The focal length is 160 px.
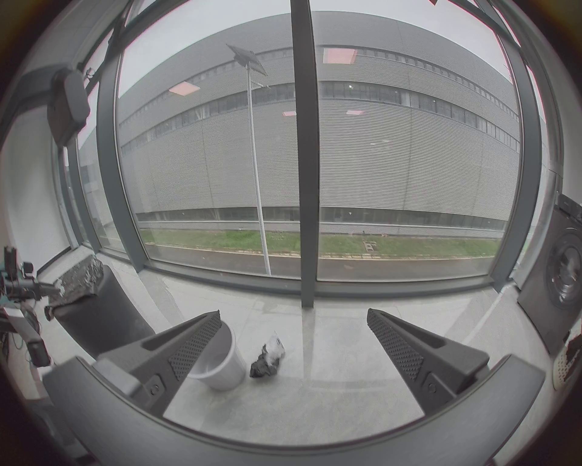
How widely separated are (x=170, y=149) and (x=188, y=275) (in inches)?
31.64

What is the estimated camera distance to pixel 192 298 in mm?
828

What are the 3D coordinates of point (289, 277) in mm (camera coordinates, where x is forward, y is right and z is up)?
(891, -6, -250)

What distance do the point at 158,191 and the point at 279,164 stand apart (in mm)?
800

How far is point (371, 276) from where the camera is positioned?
0.795 m

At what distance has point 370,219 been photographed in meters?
0.665

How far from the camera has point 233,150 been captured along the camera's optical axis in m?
0.634

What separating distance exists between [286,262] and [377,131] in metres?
0.743

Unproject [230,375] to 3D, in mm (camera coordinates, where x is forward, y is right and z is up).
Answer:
(377, -190, -448)

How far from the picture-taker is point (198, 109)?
567 mm

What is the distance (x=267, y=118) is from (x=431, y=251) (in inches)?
40.23

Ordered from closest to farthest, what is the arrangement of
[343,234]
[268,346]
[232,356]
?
[232,356] < [268,346] < [343,234]

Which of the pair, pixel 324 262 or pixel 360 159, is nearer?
pixel 360 159

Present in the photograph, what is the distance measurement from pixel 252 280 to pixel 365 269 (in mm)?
645

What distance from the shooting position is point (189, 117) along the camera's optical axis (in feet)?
1.916

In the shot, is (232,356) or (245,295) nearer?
(232,356)

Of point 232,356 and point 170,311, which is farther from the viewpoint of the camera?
point 170,311

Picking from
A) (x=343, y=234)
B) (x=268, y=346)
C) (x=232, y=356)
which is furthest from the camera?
(x=343, y=234)

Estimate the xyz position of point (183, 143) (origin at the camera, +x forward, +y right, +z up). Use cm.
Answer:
(64.4, -55.3, 46.6)

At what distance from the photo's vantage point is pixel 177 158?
68.4cm

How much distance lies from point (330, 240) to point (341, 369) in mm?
561

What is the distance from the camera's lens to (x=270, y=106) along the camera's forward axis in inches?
21.14

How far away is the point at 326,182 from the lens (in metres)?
0.638
